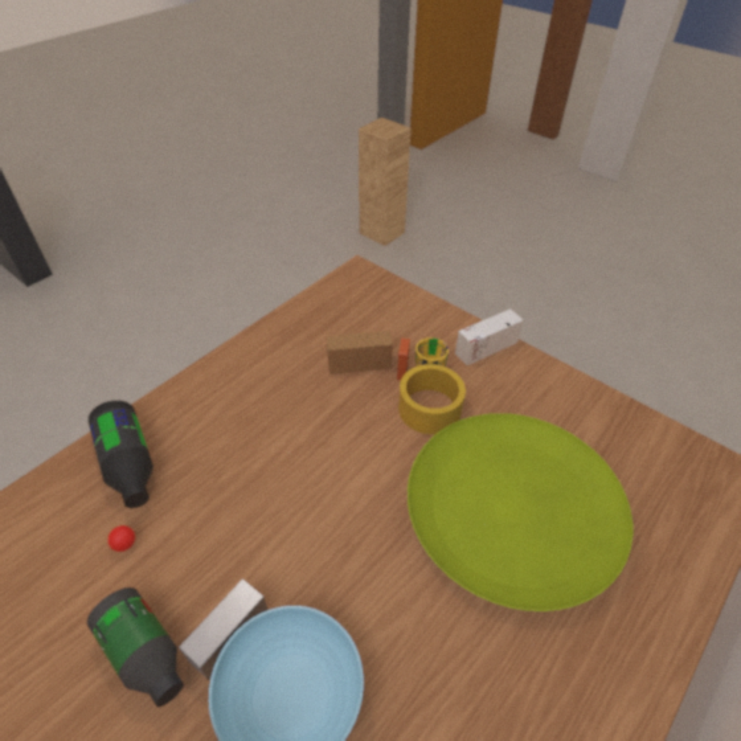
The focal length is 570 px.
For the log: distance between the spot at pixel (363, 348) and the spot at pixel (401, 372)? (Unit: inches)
around 3 inches

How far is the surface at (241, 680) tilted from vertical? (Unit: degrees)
around 52 degrees

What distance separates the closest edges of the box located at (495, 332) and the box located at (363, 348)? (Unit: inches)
around 4 inches

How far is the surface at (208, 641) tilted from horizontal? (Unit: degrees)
around 0 degrees

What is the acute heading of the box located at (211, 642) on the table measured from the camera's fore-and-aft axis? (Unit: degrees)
around 37 degrees

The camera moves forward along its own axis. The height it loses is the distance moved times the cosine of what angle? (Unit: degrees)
around 43 degrees

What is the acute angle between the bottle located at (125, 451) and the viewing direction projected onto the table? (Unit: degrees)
around 29 degrees

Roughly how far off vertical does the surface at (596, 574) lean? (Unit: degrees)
around 62 degrees

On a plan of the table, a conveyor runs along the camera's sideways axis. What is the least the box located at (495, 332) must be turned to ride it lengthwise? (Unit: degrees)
around 31 degrees

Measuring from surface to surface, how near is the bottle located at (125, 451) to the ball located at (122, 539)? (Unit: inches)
around 1 inch

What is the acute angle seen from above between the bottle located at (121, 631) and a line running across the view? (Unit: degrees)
around 46 degrees

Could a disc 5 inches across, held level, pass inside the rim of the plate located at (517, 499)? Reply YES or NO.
YES

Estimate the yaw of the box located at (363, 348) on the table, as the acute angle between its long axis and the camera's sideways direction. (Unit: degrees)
around 8 degrees

